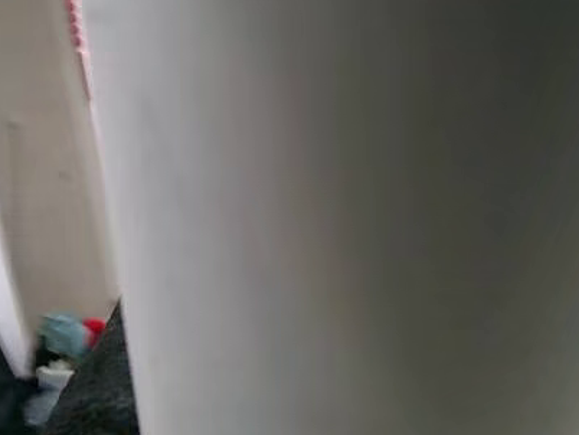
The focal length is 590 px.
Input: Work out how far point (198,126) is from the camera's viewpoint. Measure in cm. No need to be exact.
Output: Approx. 5 centimeters
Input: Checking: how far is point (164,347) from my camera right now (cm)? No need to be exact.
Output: Approx. 6 centimeters
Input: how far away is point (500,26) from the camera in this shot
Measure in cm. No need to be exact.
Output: Approx. 4 centimeters
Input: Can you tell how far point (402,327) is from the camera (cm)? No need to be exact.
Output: Approx. 5 centimeters
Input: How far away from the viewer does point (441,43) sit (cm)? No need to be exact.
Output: Approx. 4 centimeters
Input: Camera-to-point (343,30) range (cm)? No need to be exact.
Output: Approx. 4 centimeters
